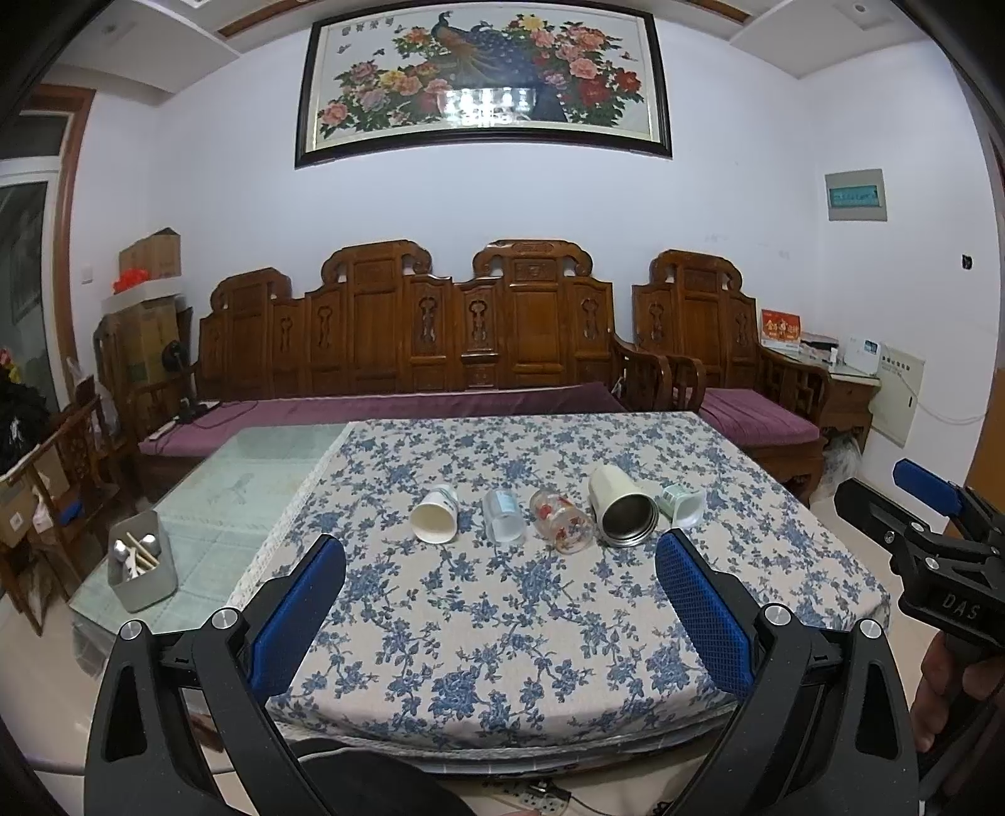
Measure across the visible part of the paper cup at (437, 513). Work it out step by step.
Actual span ≈ 6.8 cm
Edge pixels: (412, 511), (457, 515)
Span in the image = √((457 − 412)² + (515 − 511)²) = 45 px
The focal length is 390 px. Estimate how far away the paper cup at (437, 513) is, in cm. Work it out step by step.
Depth = focal length × actual span / span in the image = 390 × 6.8 / 45 = 58.9 cm
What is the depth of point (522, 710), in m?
0.307
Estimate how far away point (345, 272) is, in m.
1.567
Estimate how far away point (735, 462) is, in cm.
76.5
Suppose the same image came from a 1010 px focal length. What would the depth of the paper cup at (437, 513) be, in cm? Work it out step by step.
Depth = focal length × actual span / span in the image = 1010 × 6.8 / 45 = 152.6 cm
